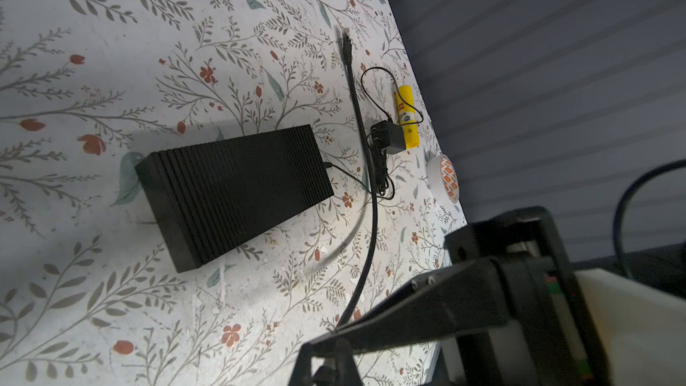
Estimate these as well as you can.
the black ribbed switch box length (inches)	5.5
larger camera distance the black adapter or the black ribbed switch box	black adapter
